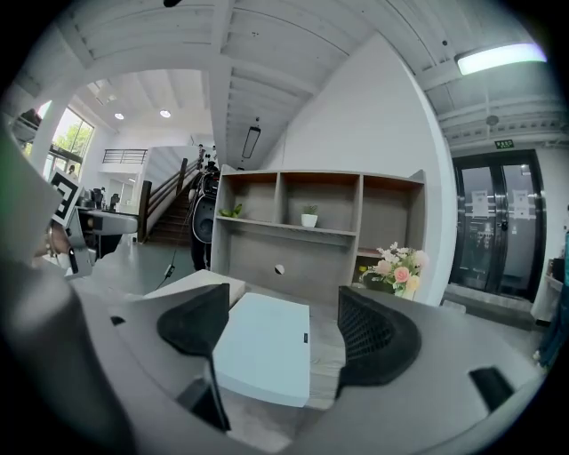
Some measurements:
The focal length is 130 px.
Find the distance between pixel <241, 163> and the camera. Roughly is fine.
Approximately 406 cm.
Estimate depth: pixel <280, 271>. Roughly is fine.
Approximately 64 cm.
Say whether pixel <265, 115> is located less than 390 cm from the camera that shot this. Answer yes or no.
Yes.
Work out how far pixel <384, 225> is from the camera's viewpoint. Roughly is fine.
Approximately 50 cm.
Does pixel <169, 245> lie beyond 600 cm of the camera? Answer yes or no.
No.
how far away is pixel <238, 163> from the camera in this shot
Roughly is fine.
Approximately 408 cm.
